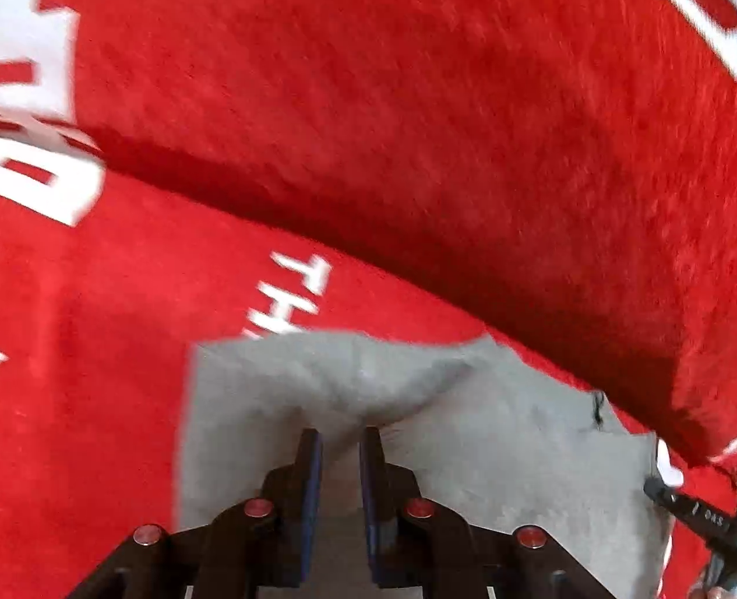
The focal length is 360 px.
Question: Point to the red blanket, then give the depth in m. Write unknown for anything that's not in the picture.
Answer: <397, 123>, 0.138m

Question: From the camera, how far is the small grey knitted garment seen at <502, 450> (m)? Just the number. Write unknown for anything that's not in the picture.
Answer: 0.198

